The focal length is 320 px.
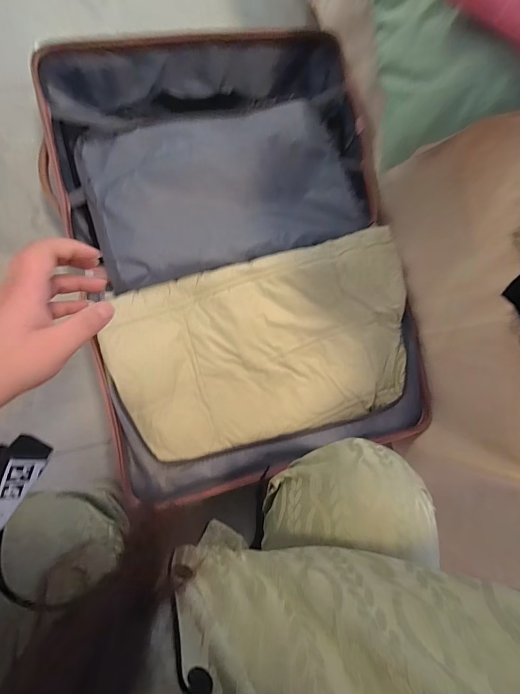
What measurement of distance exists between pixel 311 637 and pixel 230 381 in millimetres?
446

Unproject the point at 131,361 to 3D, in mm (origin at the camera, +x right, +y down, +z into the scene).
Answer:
(-229, 26, 565)

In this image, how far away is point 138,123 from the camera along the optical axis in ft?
2.033

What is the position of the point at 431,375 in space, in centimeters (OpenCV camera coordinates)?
(33.3, 5.6, 61.7)

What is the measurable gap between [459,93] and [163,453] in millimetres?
686

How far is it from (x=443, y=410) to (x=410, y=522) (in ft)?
1.109

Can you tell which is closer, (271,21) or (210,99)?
(210,99)

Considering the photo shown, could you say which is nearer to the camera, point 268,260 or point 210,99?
point 268,260

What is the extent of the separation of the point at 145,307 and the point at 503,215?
564mm

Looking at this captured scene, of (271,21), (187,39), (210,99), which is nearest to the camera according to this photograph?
(187,39)

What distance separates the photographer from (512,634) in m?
0.191

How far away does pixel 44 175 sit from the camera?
2.017ft

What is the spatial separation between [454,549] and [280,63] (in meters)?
1.040

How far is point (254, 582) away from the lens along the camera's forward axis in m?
0.253

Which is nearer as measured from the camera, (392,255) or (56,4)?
(392,255)

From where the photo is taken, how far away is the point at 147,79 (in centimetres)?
65.4

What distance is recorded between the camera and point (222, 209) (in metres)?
0.591

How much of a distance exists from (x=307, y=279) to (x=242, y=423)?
0.311 metres

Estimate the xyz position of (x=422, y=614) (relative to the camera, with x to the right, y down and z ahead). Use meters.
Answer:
(0.107, 0.176, 0.209)

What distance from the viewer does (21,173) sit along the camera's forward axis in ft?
2.311

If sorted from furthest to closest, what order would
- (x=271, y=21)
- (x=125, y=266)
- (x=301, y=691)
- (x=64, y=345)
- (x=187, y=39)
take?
(x=271, y=21)
(x=187, y=39)
(x=125, y=266)
(x=64, y=345)
(x=301, y=691)

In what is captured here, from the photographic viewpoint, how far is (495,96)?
36.8 cm

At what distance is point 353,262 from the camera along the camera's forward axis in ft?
1.984
